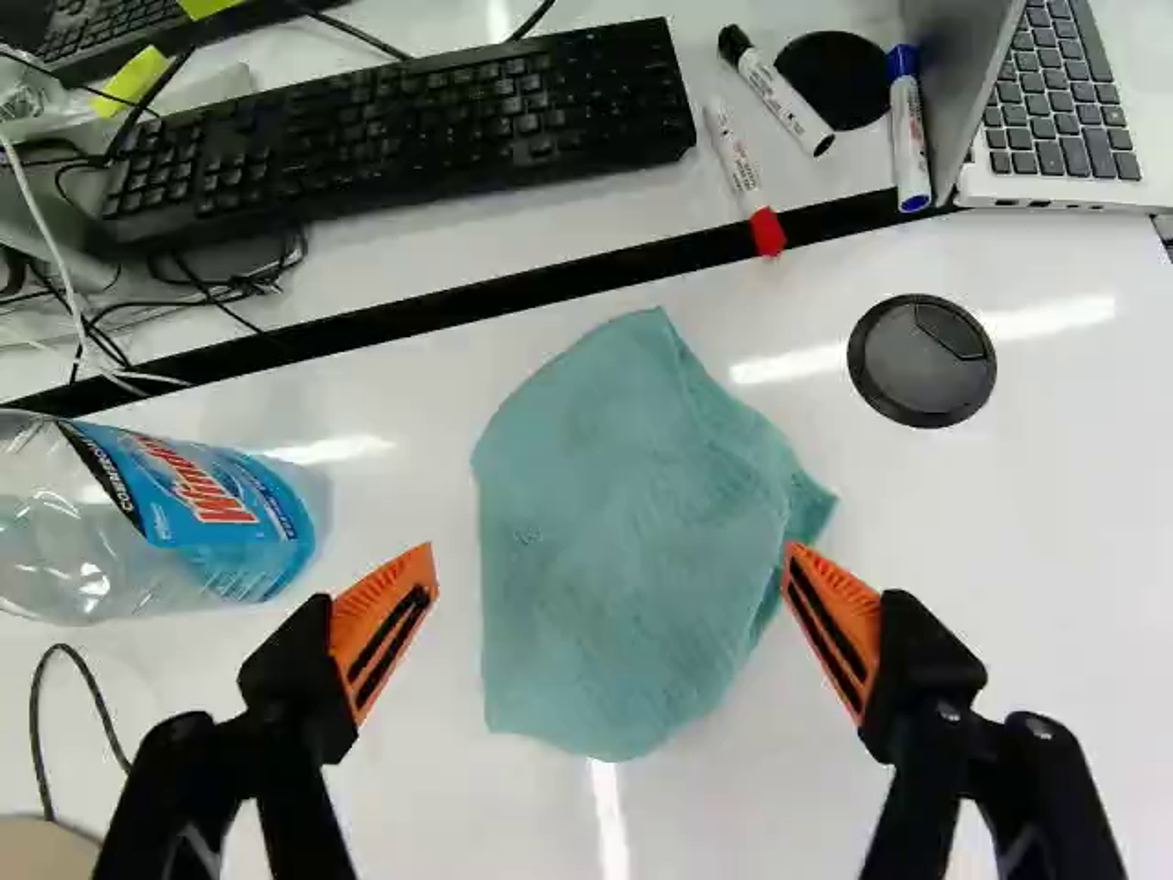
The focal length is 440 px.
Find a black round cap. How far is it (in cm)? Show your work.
Pixel: (922, 362)
Endpoints: (849, 362), (996, 362)
Span in pixels = 996 − 849 = 147 px
Real span ≈ 9.1 cm
Distance from the camera = focal length × real span ÷ span in pixels = 440 × 9.1 ÷ 147 = 27.2 cm
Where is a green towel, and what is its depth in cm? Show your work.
Pixel: (646, 499)
Endpoints: (484, 677), (755, 410)
Span in pixels = √((755 − 484)² + (677 − 410)²) = 380 px
Real span ≈ 22.1 cm
Distance from the camera = focal length × real span ÷ span in pixels = 440 × 22.1 ÷ 380 = 25.6 cm
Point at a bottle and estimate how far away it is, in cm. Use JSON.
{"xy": [123, 523], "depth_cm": 18.5}
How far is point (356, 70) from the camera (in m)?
0.326
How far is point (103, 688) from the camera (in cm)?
28.9
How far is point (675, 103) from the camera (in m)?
0.295
